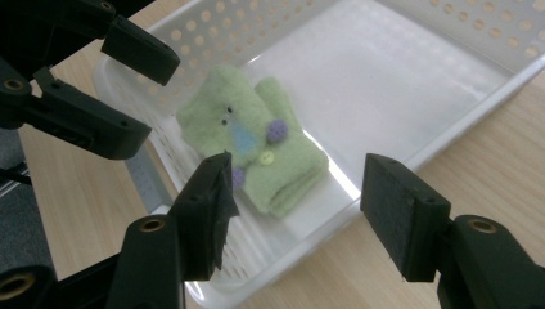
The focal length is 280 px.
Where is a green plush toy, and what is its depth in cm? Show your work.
Location: (237, 119)
Opposite edges: (203, 85), (310, 185)
Span in the image = sqrt((310 - 203)^2 + (185 - 85)^2) = 146 px
Real span: about 11.2 cm
Depth = focal length * real span / span in the image = 280 * 11.2 / 146 = 21.5 cm
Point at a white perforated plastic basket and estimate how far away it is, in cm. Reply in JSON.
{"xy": [393, 70], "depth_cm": 25.3}
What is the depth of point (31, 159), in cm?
30.6
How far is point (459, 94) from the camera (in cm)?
22.9
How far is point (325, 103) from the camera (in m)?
0.254
